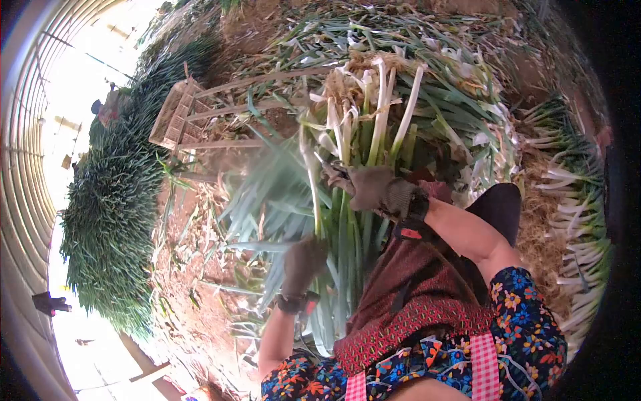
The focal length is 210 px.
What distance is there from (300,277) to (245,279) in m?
0.737

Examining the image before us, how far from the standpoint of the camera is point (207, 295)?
1.061 m

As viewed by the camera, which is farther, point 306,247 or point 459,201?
point 459,201

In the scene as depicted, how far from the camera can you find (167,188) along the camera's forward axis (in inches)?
54.11

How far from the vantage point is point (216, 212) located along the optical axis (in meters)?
1.113

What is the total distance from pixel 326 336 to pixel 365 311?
11.2 centimetres

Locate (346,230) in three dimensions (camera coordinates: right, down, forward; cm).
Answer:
(9.7, 9.1, 48.6)

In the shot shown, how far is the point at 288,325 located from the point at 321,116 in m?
0.603

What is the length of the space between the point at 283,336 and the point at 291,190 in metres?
0.401

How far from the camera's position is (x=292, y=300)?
0.370 meters

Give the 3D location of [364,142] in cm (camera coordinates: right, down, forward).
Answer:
(16.8, -14.5, 57.0)

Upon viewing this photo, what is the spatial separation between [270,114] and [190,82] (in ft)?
2.224

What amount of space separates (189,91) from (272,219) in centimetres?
115.0

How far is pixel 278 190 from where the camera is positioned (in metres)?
0.627

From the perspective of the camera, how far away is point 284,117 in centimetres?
111.3

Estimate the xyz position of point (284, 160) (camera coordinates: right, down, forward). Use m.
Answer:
(-0.072, -0.101, 0.639)

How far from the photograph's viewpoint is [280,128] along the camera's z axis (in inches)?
43.33

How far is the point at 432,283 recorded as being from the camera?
32.3 centimetres

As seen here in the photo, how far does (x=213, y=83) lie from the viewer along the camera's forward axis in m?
1.469
